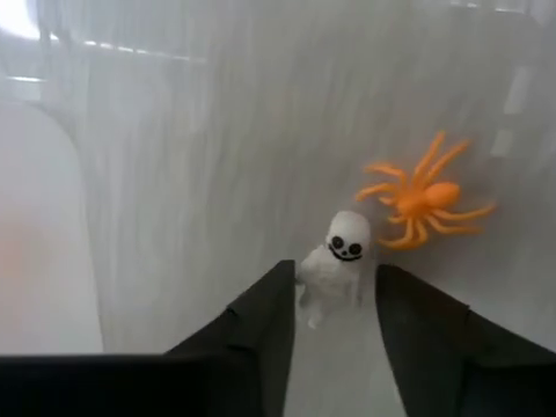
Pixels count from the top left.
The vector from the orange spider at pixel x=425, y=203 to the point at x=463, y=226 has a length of 12 millimeters.
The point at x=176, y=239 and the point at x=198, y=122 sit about 40 millimeters from each other.
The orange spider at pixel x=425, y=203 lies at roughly 97 millimeters from the camera.
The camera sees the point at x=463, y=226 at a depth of 97 millimeters.
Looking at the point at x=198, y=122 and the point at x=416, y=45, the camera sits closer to the point at x=416, y=45.
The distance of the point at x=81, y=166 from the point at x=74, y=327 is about 68 millimeters.
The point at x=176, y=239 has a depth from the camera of 127 millimeters.
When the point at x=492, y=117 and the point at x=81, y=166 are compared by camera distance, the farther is the point at x=81, y=166.
